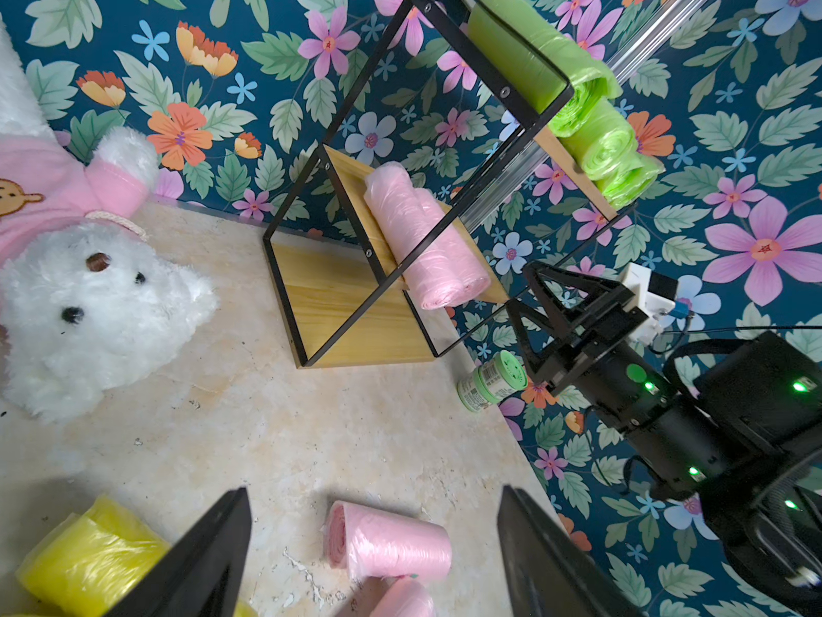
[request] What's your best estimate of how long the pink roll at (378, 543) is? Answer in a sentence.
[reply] The overall length of the pink roll at (378, 543) works out to 13.8 centimetres.
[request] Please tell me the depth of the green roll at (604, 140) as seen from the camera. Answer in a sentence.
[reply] The green roll at (604, 140) appears at a camera distance of 29.3 centimetres.
